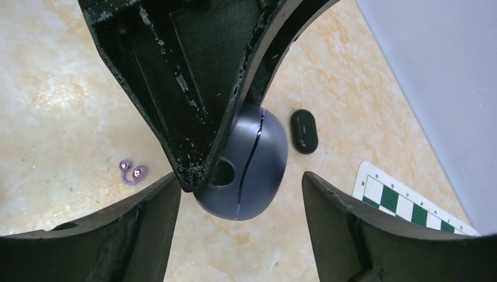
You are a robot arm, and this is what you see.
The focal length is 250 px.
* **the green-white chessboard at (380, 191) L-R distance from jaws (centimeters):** right by 22.6
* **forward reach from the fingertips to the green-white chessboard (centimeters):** 13.0
